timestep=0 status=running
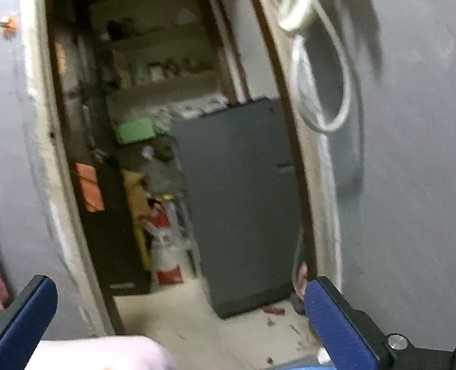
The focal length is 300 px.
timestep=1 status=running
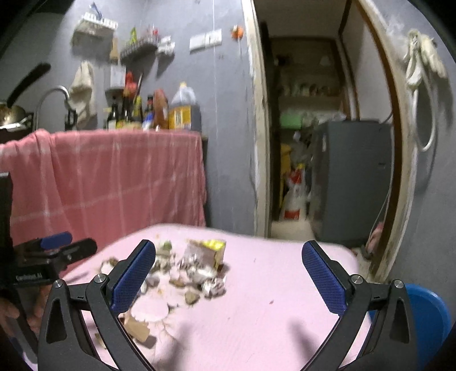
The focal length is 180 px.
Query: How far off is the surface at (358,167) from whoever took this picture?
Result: 83.2 cm
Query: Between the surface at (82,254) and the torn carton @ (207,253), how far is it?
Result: 17.2 cm
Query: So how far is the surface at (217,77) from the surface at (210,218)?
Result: 64.9 cm
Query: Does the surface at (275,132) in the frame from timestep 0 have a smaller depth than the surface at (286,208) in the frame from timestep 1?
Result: Yes
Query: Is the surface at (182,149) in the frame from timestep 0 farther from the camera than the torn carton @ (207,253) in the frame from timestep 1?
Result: Yes
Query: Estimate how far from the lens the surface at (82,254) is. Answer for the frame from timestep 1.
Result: 11.7 cm
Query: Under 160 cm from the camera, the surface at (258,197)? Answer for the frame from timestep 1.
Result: Yes
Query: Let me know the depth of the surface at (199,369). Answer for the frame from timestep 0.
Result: 92.0 cm
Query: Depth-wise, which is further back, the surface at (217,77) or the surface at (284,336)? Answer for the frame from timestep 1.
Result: The surface at (217,77)
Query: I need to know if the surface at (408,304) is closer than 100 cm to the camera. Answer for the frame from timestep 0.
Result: Yes
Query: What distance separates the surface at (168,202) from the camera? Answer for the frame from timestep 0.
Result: 171.1 cm
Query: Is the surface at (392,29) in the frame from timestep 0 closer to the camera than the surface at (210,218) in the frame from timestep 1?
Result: Yes
